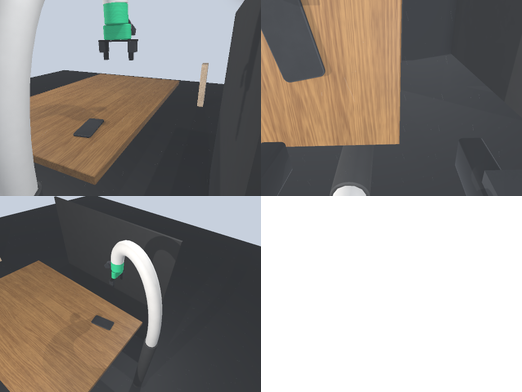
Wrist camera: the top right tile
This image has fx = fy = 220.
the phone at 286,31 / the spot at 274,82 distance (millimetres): 97
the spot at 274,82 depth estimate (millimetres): 383
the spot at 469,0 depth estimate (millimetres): 915
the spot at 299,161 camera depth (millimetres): 1487
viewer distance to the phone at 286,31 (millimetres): 339
